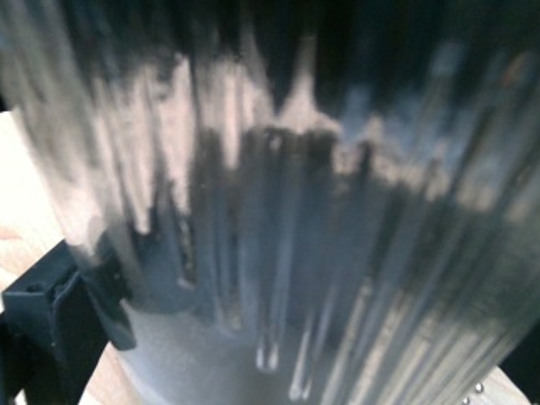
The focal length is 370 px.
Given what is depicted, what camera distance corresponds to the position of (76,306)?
6.6cm

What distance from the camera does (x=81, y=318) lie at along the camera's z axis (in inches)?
2.68

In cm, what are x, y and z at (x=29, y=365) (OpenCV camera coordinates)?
(-4.2, 2.8, 6.0)

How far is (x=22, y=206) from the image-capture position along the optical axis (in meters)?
0.300

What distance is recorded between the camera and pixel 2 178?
324 mm

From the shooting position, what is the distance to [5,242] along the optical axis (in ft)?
0.885

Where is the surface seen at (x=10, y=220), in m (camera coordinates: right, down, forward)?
(-0.213, 0.015, 0.287)

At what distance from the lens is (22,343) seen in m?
0.059

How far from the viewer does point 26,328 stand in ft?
0.193

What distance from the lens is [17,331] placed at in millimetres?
59

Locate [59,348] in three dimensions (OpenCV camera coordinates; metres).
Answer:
(-0.037, 0.026, 0.061)

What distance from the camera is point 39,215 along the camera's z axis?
0.294 meters
